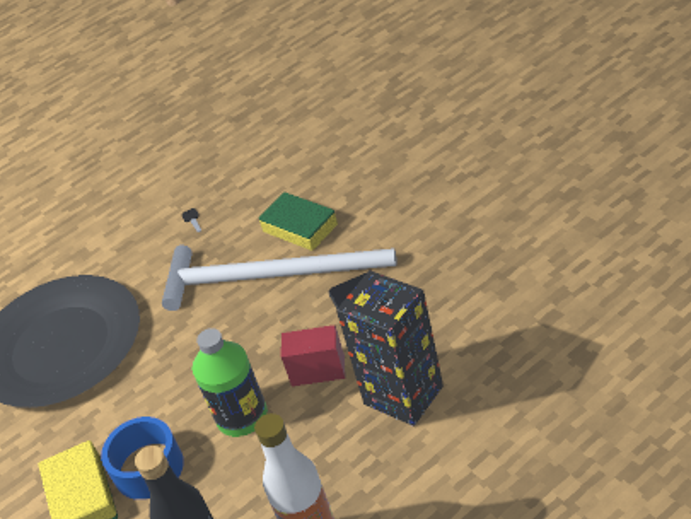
Which is the more distant of pixel column 531, row 451 and pixel column 550, row 159? pixel column 550, row 159
Looking at this photo, is pixel column 150, row 164 farther from the camera than pixel column 306, row 506? yes
I need the actual distance from pixel column 371, row 263 to pixel column 150, row 164, not the on-screen one. approximately 0.50 m
